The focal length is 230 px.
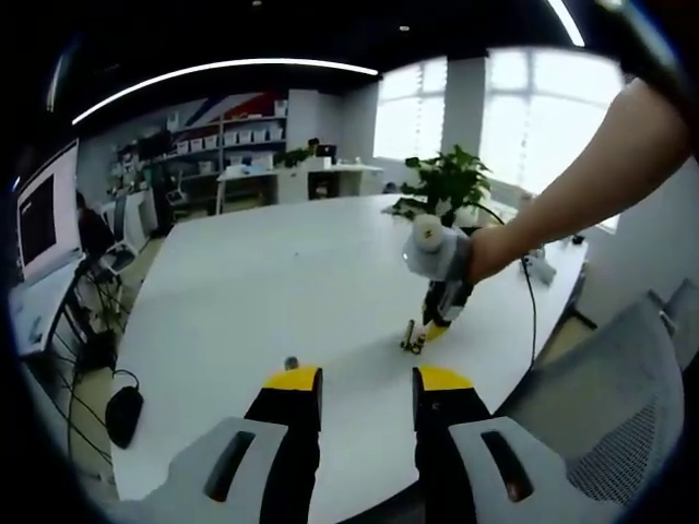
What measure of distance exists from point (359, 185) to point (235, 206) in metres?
2.291

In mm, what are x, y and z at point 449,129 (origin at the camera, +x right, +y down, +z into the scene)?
(1118, -1779, 2482)

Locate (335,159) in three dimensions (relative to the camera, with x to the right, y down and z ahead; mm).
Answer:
(-466, -1794, 3605)

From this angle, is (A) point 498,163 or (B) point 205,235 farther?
(A) point 498,163

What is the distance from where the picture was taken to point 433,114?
272.2 cm

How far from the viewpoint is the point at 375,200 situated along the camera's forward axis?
1267 millimetres

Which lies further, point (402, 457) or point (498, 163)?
point (498, 163)

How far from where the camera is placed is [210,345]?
316mm

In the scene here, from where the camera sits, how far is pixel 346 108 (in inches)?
180.34

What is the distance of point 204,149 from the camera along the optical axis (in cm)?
365.6

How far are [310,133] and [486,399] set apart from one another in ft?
18.772

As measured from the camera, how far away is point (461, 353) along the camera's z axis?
0.350 metres

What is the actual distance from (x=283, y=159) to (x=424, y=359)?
3528mm

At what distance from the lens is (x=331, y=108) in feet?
15.379

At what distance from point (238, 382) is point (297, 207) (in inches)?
36.31

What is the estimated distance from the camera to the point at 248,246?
663 mm

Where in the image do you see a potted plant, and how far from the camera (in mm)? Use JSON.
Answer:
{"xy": [450, 183], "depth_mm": 863}

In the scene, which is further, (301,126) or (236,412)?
(301,126)
